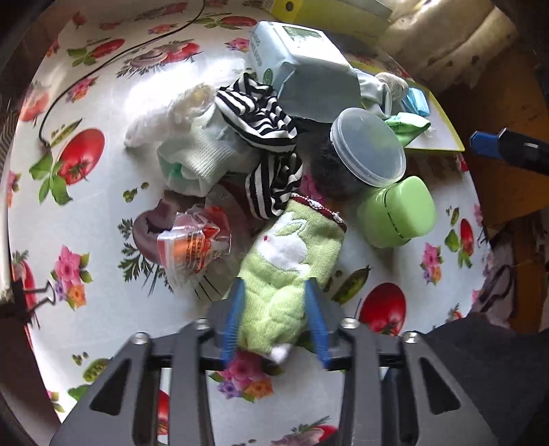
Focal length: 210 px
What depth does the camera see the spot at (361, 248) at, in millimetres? 187 mm
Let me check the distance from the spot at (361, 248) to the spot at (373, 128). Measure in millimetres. 110 mm
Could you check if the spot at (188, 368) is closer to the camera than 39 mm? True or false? False
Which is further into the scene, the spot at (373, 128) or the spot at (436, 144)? The spot at (436, 144)
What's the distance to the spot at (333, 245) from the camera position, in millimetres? 141 mm
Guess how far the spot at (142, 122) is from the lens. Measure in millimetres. 120 mm
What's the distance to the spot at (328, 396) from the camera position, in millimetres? 149 mm
